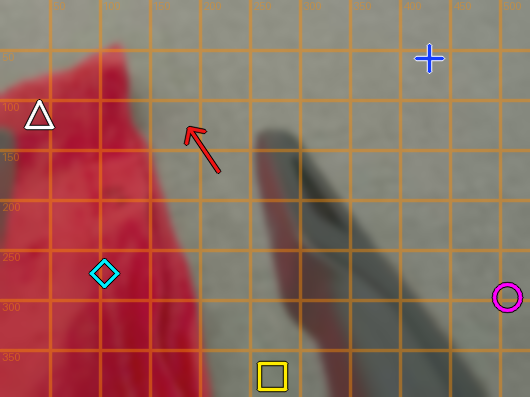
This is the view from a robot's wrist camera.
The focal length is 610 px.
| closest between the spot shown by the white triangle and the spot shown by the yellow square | the spot shown by the yellow square |
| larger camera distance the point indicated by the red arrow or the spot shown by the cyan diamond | the point indicated by the red arrow |
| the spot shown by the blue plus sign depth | 247 millimetres |
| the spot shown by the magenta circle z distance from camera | 178 millimetres |
